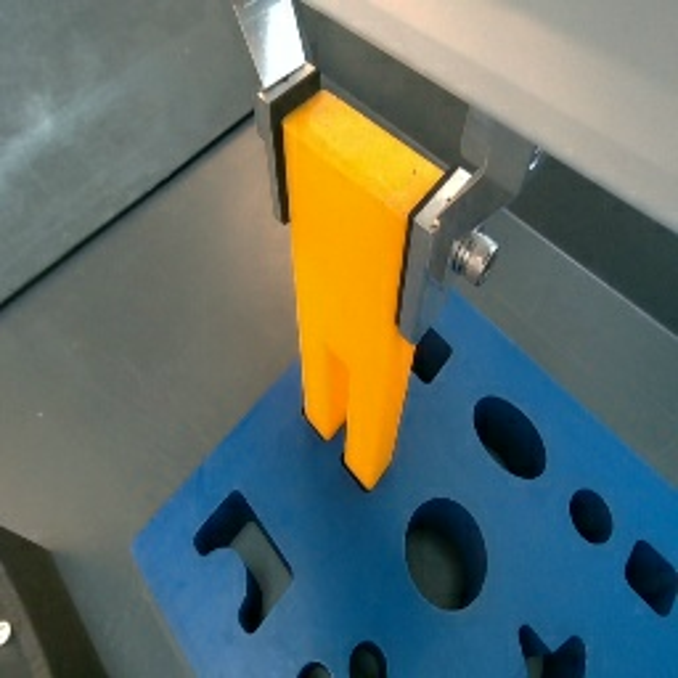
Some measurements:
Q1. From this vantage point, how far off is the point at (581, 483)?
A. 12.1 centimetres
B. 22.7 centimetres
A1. B

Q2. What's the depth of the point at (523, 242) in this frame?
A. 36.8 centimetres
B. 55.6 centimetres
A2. A

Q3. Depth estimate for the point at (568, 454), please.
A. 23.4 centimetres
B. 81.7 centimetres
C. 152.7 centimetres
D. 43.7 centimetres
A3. A

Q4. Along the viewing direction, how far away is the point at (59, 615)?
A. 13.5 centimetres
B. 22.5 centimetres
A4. B

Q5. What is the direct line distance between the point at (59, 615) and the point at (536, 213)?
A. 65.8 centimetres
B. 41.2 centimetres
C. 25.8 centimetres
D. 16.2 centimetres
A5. B

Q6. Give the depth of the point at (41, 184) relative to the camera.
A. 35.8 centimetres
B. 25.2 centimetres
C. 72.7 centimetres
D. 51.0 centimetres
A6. A

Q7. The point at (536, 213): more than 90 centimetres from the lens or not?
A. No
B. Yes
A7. A

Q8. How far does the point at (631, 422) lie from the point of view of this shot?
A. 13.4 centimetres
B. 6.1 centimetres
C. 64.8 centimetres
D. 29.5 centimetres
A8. D

